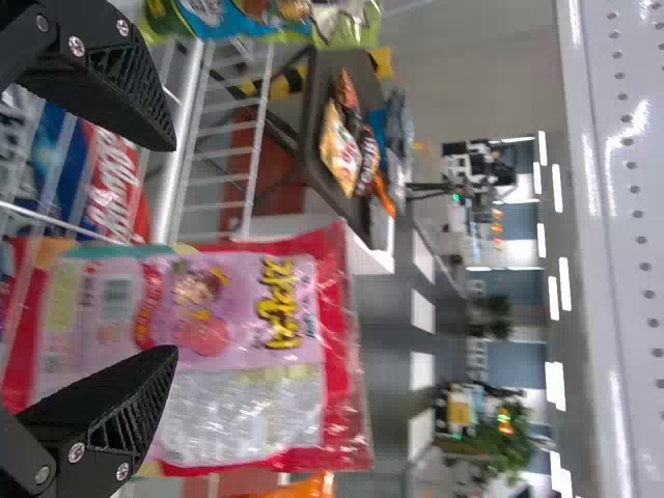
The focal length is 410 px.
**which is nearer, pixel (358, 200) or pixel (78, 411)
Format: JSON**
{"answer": "pixel (78, 411)"}

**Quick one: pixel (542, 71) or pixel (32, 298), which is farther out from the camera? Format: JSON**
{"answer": "pixel (542, 71)"}

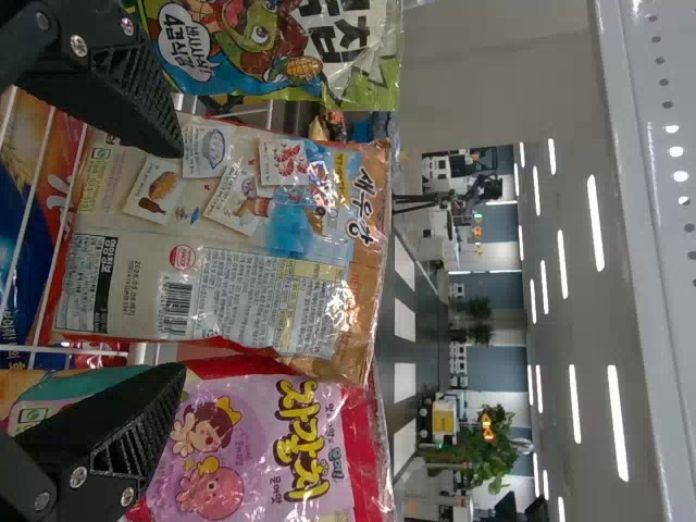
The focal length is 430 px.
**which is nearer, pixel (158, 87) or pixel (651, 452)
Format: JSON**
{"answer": "pixel (158, 87)"}

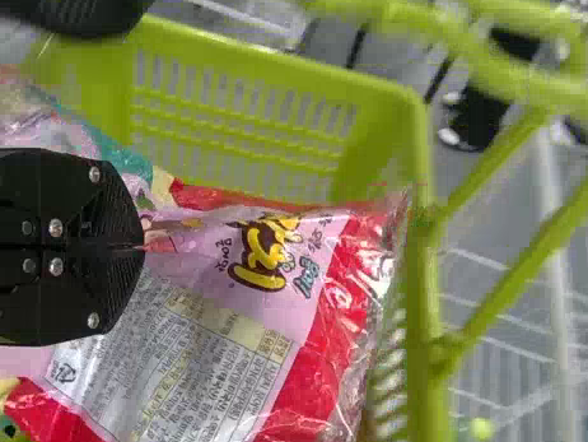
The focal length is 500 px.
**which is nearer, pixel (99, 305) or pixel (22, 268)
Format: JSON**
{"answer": "pixel (22, 268)"}

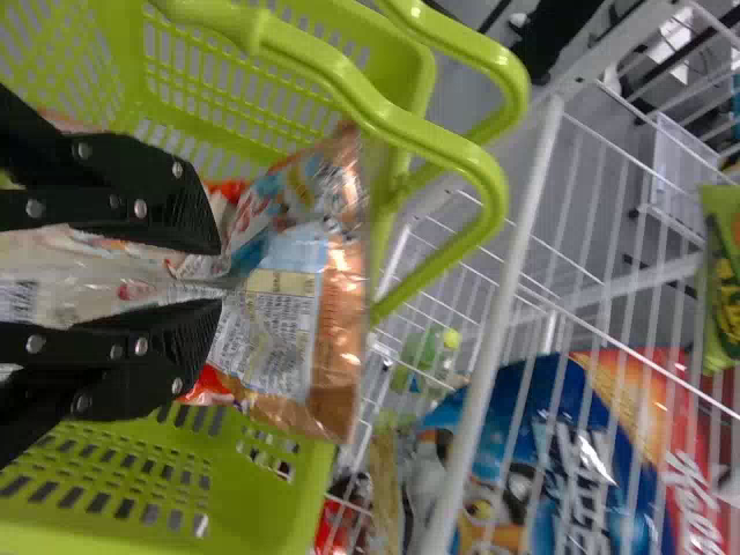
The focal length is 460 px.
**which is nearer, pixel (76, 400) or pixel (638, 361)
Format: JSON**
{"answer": "pixel (76, 400)"}

